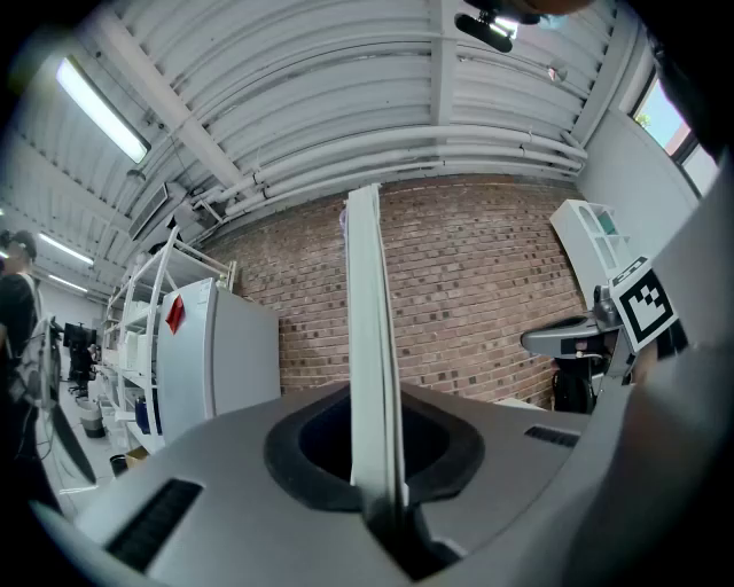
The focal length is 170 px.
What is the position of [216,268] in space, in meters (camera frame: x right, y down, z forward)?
(-1.253, -0.215, 1.176)

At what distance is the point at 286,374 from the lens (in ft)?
3.38

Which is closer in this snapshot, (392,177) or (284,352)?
(284,352)

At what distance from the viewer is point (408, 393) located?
0.271 feet

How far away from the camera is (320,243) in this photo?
1285mm

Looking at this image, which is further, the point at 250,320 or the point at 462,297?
the point at 462,297

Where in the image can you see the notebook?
[371,334]

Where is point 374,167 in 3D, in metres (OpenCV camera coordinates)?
(0.069, -1.036, 1.229)

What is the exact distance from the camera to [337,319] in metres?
1.08

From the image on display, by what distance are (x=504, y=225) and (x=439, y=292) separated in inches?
31.85

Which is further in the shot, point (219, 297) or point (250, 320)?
point (250, 320)

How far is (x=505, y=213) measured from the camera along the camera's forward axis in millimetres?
1103

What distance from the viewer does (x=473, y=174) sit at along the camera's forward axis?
127.7 cm

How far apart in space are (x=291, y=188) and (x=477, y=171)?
5.548ft

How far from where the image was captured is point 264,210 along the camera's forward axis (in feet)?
5.17

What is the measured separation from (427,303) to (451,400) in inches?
39.22

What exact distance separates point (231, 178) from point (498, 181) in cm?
248.9

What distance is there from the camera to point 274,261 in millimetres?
1318
